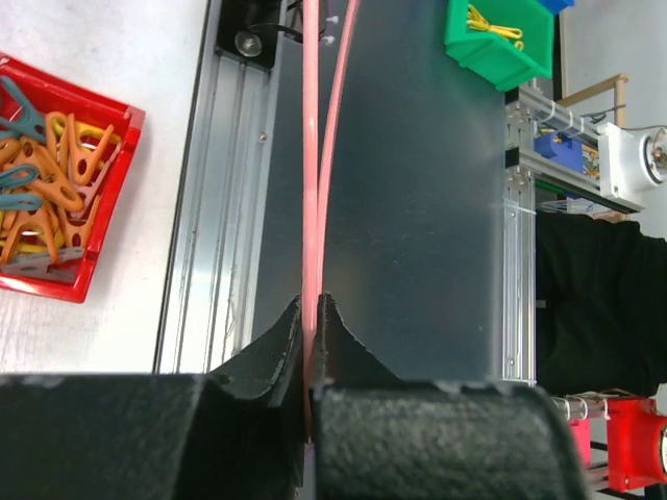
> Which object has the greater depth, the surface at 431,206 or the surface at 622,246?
That would be the surface at 622,246.
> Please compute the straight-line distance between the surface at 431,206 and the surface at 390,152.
About 10.1cm apart.
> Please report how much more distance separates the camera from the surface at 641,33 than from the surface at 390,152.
Depth difference is 136.5cm.
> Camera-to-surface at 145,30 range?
40.6cm, roughly.
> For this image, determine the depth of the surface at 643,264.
It's roughly 88.9cm from the lens.
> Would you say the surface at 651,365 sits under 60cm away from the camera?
No.
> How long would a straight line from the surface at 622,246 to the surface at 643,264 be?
I get 5.6cm.
